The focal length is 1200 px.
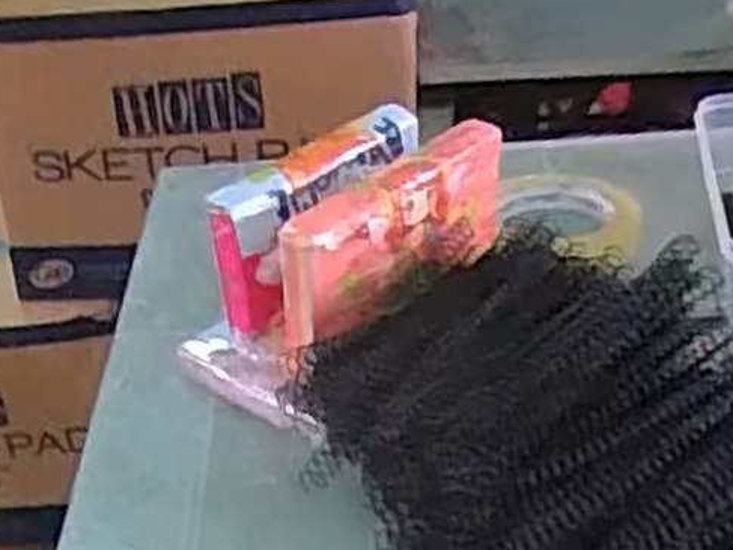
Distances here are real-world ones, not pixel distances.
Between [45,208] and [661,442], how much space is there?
1059 mm

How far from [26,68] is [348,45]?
1.229 feet

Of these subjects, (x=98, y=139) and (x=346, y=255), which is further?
(x=98, y=139)

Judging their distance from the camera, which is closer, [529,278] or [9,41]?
[529,278]

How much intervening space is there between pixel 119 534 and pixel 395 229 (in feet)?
0.687

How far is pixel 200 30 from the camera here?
1302 mm

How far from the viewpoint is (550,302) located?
1.843 ft

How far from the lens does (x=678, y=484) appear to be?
0.521 metres

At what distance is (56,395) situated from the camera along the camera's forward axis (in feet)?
4.987

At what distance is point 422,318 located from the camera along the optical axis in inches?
23.42

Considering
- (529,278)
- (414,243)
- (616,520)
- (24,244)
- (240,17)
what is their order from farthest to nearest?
1. (24,244)
2. (240,17)
3. (414,243)
4. (529,278)
5. (616,520)

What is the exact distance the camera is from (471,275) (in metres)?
0.639

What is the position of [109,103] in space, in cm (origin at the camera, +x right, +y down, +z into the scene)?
(-29.8, -19.9, 136.2)

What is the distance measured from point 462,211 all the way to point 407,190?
5.9 cm

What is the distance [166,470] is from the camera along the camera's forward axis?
2.039ft

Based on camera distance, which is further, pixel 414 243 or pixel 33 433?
pixel 33 433

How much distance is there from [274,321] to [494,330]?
0.505 feet

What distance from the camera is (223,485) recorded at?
1.972ft

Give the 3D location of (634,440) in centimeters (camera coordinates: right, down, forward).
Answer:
(11.0, 6.8, 51.5)

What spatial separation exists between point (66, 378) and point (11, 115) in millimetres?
344

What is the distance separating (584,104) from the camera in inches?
57.84

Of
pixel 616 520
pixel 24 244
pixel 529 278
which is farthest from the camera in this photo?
pixel 24 244

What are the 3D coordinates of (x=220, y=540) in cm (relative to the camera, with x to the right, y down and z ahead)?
(-7.0, 12.6, 57.0)
